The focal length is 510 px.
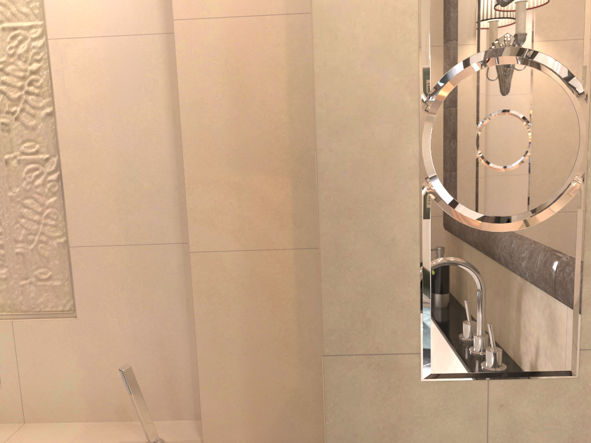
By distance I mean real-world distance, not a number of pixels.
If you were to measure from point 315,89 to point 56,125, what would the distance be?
1.21 m

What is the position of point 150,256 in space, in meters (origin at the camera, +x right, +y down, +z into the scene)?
(-0.46, 0.11, 1.63)

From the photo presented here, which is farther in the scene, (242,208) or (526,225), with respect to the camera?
(242,208)

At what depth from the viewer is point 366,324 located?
0.69 metres

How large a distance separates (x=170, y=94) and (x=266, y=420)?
1.03 metres

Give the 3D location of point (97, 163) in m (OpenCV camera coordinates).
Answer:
(-0.62, -0.18, 1.59)

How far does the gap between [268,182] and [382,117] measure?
2.62ft

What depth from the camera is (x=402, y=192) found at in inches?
26.3

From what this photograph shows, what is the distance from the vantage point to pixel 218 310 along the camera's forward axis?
149cm

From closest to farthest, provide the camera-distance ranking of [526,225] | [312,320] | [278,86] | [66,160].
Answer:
1. [526,225]
2. [278,86]
3. [312,320]
4. [66,160]

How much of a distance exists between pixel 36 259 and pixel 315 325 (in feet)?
3.08

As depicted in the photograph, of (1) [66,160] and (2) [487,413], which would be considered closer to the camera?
(2) [487,413]

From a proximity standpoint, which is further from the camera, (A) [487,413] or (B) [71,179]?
(B) [71,179]

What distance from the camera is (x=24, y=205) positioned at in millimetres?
1648

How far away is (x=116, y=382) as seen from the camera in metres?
1.70

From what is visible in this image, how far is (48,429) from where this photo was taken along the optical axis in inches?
66.3

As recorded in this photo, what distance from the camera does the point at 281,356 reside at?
1.51 m

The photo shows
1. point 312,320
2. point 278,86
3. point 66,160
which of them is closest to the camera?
point 278,86

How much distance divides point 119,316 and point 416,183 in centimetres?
129

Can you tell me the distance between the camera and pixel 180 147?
62.2 inches

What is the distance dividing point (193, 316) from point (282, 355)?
34cm

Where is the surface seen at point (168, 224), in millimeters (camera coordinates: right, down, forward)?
(-402, 10, 1615)

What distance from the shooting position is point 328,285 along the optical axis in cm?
69
